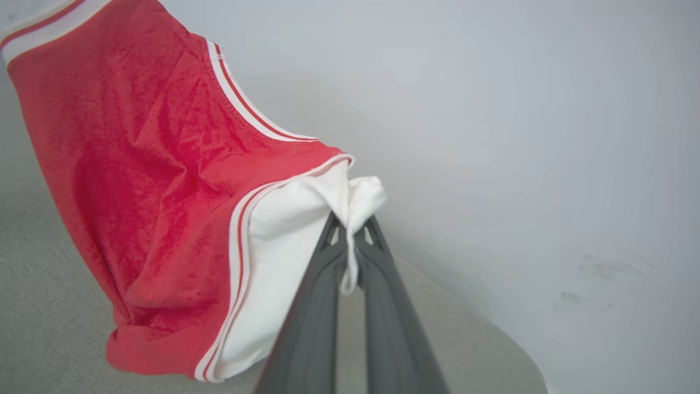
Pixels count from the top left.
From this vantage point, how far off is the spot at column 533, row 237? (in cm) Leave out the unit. 49.8
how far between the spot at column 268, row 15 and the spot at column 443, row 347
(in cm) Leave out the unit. 65.7
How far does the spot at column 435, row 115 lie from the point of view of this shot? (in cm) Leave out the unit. 46.8
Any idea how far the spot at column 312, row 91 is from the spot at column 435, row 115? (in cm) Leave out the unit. 25.9
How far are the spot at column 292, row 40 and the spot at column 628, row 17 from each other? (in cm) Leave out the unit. 50.9
